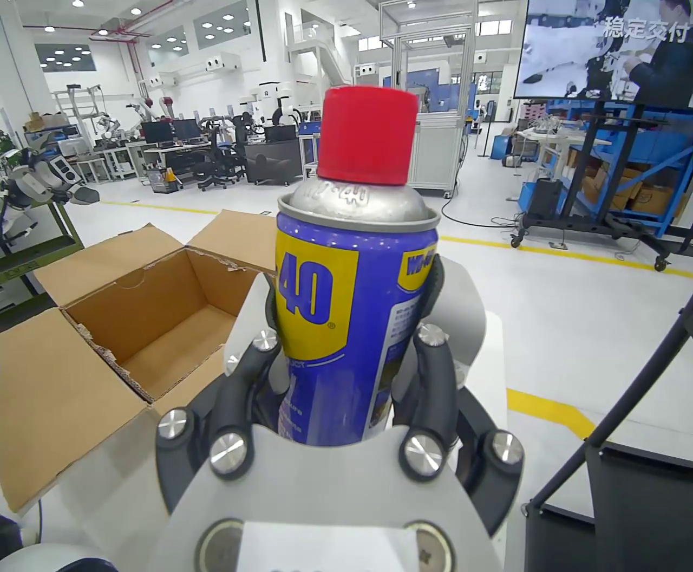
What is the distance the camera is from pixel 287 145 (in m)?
3.845

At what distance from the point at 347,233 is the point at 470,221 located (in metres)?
2.835

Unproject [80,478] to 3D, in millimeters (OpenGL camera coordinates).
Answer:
(-359, -278, -317)

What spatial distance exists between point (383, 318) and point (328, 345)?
0.023m

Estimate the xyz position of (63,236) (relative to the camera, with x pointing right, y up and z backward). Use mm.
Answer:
(-1573, 233, -1365)

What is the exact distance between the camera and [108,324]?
44.6cm

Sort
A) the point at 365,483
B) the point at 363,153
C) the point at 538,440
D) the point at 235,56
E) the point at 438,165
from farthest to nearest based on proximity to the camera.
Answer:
the point at 235,56 → the point at 438,165 → the point at 538,440 → the point at 363,153 → the point at 365,483

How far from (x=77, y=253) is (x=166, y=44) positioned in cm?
803.4

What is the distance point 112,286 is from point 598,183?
3.236 meters

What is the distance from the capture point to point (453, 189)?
3.170 meters

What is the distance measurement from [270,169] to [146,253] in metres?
3.980

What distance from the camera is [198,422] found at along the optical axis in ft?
0.241

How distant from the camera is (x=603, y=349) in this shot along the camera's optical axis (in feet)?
3.740

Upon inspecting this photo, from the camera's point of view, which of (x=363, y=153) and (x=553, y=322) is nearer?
(x=363, y=153)

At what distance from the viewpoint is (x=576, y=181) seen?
1.873 metres

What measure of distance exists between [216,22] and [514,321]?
7.753 metres

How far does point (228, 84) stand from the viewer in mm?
5608

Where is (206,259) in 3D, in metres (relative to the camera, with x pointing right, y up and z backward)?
(-0.265, 0.037, -0.511)

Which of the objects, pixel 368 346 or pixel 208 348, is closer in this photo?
pixel 368 346

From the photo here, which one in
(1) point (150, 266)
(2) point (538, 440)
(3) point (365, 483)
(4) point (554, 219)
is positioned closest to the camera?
(3) point (365, 483)

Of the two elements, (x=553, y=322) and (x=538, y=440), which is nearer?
(x=538, y=440)

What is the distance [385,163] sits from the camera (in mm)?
88

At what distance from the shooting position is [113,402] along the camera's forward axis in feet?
0.795
